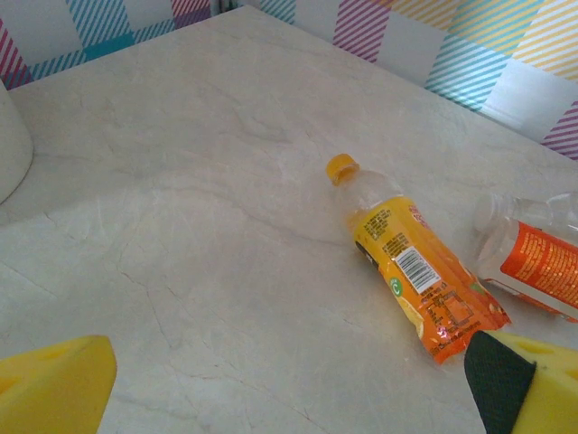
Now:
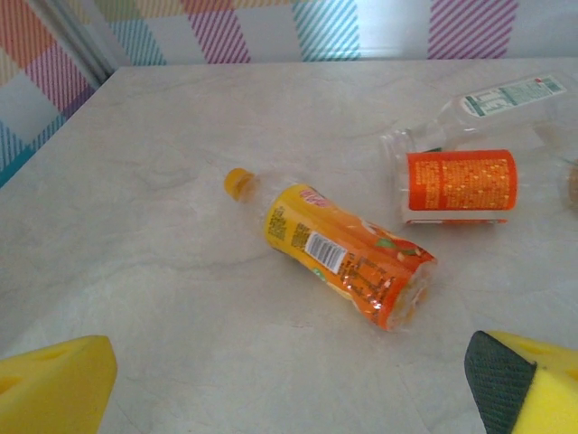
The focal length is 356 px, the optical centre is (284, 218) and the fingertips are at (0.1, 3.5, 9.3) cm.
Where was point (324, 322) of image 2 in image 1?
[373, 329]
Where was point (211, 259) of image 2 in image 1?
[284, 222]
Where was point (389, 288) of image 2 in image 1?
[469, 330]
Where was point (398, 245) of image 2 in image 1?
[488, 296]
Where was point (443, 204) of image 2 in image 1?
[533, 281]
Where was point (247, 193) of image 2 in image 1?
[348, 181]
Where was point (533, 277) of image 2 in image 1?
out of view
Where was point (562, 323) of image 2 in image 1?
out of view
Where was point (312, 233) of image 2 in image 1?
[409, 247]
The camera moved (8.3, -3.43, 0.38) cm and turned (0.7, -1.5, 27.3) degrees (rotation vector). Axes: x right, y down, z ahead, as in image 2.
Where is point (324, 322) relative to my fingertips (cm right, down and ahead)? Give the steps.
Match in image 1: (373, 329)
Lens distortion: small
With the camera's turn undone = (373, 329) rotated by (-0.7, 1.5, -27.3) degrees = (426, 279)
Parallax in x = 426 − 324 = 102 px
Pixels from centre = 426 − 284 = 142 px
Depth = (focal length × move right − pixels from centre × move ahead) ÷ parallax = (356 × 8.3 − 142 × 0.38) ÷ 102 = (2954.8 − 53.96) ÷ 102 = 2900.84 ÷ 102 = 28.4 cm
Right of the camera = (x − centre x) × depth ÷ focal length = (324 − 284) × 28.4 ÷ 356 = 3.2 cm
Down from the camera = (y − centre y) × depth ÷ focal length = (322 − 218) × 28.4 ÷ 356 = 8.3 cm
Offset = (right, down, depth) − fingertips = (3.2, 8.3, 28.4) − (0.1, 3.5, 9.3) = (3.1, 4.8, 19.1) cm
Between the fingers? no
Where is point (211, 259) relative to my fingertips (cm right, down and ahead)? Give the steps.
Match in image 1: (284, 222)
Lens distortion: small
With the camera's turn undone = (284, 222) rotated by (-0.7, 1.5, -27.3) degrees = (296, 224)
Parallax in x = 296 − 211 = 85 px
Pixels from centre = 296 − 284 = 12 px
Depth = (focal length × move right − pixels from centre × move ahead) ÷ parallax = (356 × 8.3 − 12 × 0.38) ÷ 85 = (2954.8 − 4.56) ÷ 85 = 2950.24 ÷ 85 = 34.7 cm
Right of the camera = (x − centre x) × depth ÷ focal length = (211 − 284) × 34.7 ÷ 356 = -7.1 cm
Down from the camera = (y − centre y) × depth ÷ focal length = (259 − 218) × 34.7 ÷ 356 = 4.0 cm
Offset = (right, down, depth) − fingertips = (-7.1, 4.0, 34.7) − (0.1, 3.5, 9.3) = (-7.2, 0.5, 25.4) cm
Between the fingers? no
